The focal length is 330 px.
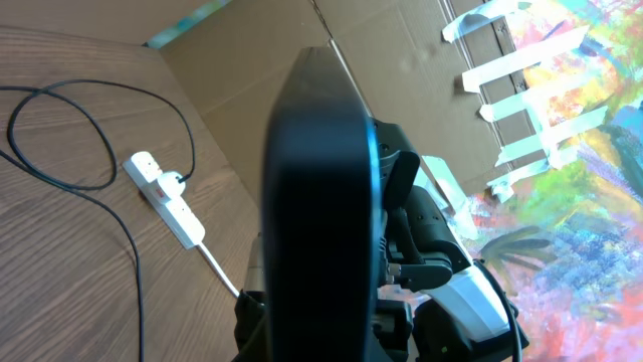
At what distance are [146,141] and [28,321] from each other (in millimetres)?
410

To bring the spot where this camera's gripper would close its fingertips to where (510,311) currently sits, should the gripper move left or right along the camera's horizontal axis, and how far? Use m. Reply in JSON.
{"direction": "right", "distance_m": 0.219}

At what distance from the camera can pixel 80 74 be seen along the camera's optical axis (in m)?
0.604

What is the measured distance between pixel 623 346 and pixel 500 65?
1107mm

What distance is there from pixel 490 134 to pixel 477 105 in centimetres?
9.6

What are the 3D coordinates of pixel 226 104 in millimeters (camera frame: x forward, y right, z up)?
(962, -283, 229)

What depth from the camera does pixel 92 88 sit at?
0.614 metres

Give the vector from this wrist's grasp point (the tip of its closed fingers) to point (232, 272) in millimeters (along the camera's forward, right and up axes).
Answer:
(656, -206, -174)

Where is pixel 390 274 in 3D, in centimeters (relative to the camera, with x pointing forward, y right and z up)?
(25.6, 5.3, -7.2)

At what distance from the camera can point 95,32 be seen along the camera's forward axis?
675 mm

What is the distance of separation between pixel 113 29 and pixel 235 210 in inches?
19.94

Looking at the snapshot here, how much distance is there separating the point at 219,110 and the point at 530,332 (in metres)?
1.310

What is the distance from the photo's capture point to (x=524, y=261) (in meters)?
1.075

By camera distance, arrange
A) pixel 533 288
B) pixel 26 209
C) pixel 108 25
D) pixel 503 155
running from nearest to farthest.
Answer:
pixel 26 209, pixel 108 25, pixel 503 155, pixel 533 288

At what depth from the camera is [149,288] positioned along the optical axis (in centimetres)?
52.2

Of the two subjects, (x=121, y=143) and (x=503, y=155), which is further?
(x=503, y=155)

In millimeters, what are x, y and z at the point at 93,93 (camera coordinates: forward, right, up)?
(611, -432, 168)

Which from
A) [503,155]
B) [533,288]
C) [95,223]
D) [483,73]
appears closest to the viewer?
[95,223]

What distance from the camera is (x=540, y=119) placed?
916mm

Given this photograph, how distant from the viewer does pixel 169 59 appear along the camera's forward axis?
934 millimetres

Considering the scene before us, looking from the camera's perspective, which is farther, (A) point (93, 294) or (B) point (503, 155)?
(B) point (503, 155)

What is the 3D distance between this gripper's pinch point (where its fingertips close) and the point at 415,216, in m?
0.188

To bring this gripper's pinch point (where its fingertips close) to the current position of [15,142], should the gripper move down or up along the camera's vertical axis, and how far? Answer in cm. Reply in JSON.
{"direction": "up", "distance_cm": 8.7}

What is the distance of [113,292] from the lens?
0.461 m

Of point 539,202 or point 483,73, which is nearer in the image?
point 483,73

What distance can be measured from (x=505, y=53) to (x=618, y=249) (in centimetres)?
74.5

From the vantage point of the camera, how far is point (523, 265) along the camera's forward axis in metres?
1.080
